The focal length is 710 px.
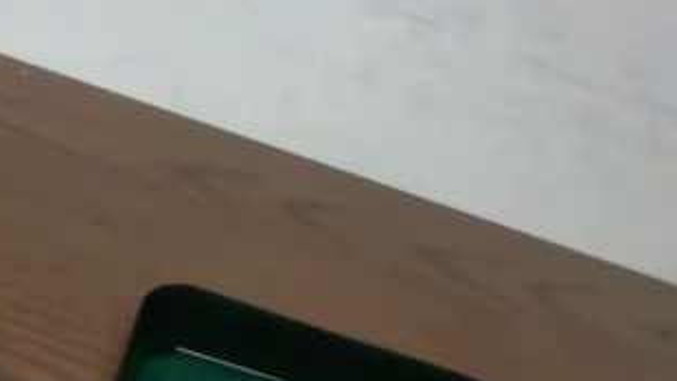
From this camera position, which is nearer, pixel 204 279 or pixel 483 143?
pixel 204 279

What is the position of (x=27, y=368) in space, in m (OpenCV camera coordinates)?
(-0.144, 0.082, 0.307)

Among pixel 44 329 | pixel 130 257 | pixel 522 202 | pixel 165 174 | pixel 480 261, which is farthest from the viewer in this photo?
pixel 522 202

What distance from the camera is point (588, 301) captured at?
1.977ft

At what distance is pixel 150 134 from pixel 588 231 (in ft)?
1.305

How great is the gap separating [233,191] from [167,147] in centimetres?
6.7

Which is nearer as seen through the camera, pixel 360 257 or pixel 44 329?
pixel 44 329

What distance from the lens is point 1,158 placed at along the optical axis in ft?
1.458

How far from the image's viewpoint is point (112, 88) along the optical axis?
592 mm

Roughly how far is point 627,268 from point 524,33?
24.9cm

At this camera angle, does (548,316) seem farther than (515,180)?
No

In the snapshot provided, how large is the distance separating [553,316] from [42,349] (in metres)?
0.381

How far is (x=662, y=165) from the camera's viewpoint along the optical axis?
65.1 cm

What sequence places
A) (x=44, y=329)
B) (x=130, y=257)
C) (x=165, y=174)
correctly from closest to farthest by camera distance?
(x=44, y=329)
(x=130, y=257)
(x=165, y=174)

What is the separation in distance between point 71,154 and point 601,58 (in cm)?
42.0

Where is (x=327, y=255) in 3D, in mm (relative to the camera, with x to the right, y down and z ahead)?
(-9, 46, 504)

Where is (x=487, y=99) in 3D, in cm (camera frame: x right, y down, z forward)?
(11.9, -7.3, 61.6)

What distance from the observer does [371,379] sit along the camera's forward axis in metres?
0.364

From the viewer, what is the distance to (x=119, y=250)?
1.354 feet

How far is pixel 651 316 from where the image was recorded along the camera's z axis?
62.6cm

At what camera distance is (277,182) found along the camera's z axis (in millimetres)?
567

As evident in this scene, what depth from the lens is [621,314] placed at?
60.2 centimetres

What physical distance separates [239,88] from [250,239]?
17.0cm
